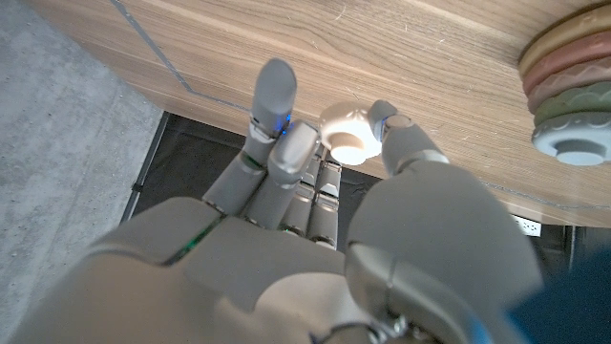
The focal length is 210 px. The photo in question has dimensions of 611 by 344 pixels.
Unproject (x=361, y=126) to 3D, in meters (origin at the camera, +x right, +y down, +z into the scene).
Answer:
(0.031, -0.029, 0.126)

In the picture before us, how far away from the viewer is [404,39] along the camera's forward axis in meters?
0.23

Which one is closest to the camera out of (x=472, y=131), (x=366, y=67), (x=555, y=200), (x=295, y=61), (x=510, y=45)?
(x=510, y=45)

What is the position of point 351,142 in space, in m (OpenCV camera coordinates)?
(0.026, -0.021, 0.131)

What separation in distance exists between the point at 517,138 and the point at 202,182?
2.683 ft

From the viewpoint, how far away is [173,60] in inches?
16.30

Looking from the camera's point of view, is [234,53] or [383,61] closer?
[383,61]

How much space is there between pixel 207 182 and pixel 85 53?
41.0 cm

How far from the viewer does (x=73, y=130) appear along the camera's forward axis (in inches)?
20.04

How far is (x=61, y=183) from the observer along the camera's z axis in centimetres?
51.7

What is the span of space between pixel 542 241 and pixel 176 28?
124.7 centimetres

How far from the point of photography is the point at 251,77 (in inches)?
15.48

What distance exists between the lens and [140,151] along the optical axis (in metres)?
0.74

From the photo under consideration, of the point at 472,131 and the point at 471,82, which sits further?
the point at 472,131

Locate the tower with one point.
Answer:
(570, 91)

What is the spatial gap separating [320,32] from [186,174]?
2.246 ft

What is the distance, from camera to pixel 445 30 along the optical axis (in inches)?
8.29

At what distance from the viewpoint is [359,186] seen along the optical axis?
0.80 meters
